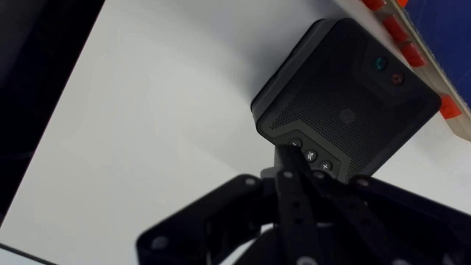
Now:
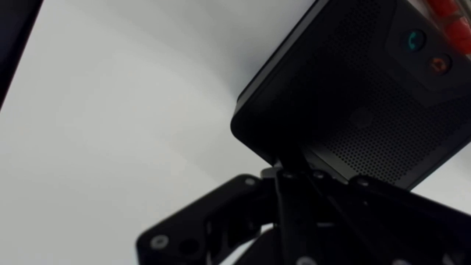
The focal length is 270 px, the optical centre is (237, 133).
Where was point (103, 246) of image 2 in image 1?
[138, 230]
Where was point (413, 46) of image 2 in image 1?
[379, 67]
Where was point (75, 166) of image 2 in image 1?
[115, 165]
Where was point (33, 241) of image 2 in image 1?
[75, 231]
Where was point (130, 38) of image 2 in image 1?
[164, 58]
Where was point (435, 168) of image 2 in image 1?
[397, 148]
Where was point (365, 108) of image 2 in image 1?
[349, 109]
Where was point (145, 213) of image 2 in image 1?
[175, 200]
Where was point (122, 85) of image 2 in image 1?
[156, 96]
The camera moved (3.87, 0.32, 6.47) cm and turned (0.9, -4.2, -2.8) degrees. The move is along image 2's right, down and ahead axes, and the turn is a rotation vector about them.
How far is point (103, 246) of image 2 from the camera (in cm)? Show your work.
In image 1: (138, 230)
Lens distortion: small
With the camera's turn undone = (138, 230) rotated by (-0.9, 4.2, 2.8) degrees = (155, 228)
Disparity in x = 155 − 103 = 52 px
Pixels from centre = 155 − 237 = -82 px
Depth = (focal length × move right − pixels from centre × move ahead) / disparity = (270 × 3.87 − (-82) × 6.47) / 52 = (1044.9 − (-530.54)) / 52 = 1575.44 / 52 = 30.3 cm
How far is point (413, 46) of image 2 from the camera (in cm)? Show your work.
In image 1: (379, 67)
Lens distortion: small
With the camera's turn undone = (379, 67) rotated by (-0.9, 4.2, 2.8) degrees = (408, 77)
Disparity in y = 77 − 46 = 31 px
Pixels from centre = 77 − 133 = -56 px
Depth = (focal length × move down − pixels from centre × move ahead) / disparity = (270 × 0.32 − (-56) × 6.47) / 31 = (86.4 − (-362.32)) / 31 = 448.72 / 31 = 14.5 cm
